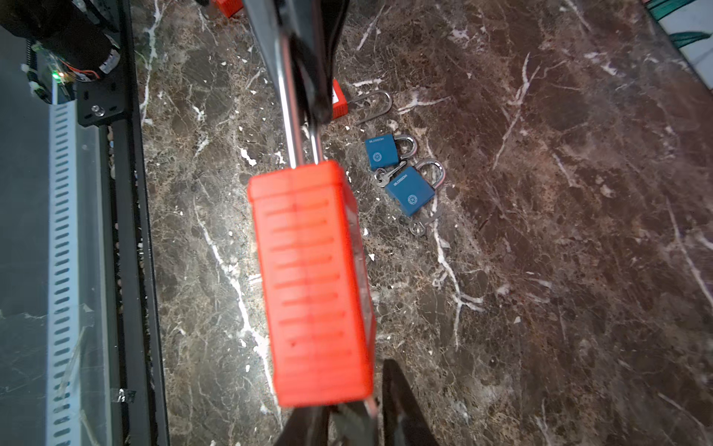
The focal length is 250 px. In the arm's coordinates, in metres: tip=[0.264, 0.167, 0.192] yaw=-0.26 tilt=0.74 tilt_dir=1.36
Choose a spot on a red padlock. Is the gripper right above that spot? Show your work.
Red padlock: pixel (312, 286)
Spot straight below the gripper: (357, 329)
Gap right in the image ≈ -0.005 m
Gap up in the image ≈ 0.027 m
Image right, in the arm's axes = (cos(yaw), sin(yaw)) = (cos(-0.26), sin(-0.26)) = (0.966, -0.257)
Image up, in the arm's axes = (-sin(yaw), cos(yaw)) = (0.257, 0.966)
Move = gap right × image right + gap up × image up = -0.005 × (0.966, -0.257) + 0.027 × (0.257, 0.966) = (0.002, 0.027) m
Target = tip + move = (0.264, 0.167) + (0.002, 0.027) = (0.266, 0.194) m
Length of the move = √(0.002² + 0.027²) = 0.027 m
Lined up (within 0.02 m)? 0.027 ≥ 0.02, so no
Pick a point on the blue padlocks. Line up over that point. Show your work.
Blue padlocks: pixel (411, 191)
Spot straight below the gripper: (357, 329)
Gap right in the image ≈ 0.063 m
Gap up in the image ≈ 0.140 m
Image right, in the arm's axes = (cos(yaw), sin(yaw)) = (cos(-0.26), sin(-0.26)) = (0.966, -0.257)
Image up, in the arm's axes = (-sin(yaw), cos(yaw)) = (0.257, 0.966)
Move = gap right × image right + gap up × image up = 0.063 × (0.966, -0.257) + 0.140 × (0.257, 0.966) = (0.097, 0.119) m
Target = tip + move = (0.264, 0.167) + (0.097, 0.119) = (0.361, 0.286) m
Length of the move = √(0.097² + 0.119²) = 0.154 m
Lined up to begin with (within 0.02 m)? 0.154 ≥ 0.02, so no
